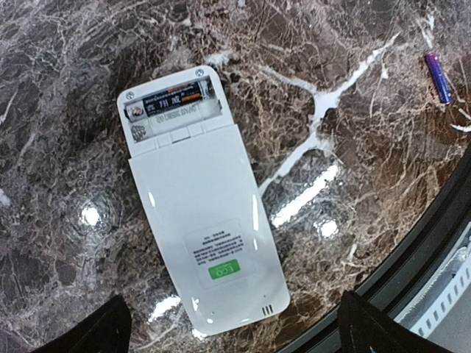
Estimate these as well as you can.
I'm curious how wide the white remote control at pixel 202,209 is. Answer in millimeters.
54 millimeters
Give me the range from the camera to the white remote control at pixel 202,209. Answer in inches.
4.6 inches
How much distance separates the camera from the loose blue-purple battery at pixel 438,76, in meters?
0.140 meters
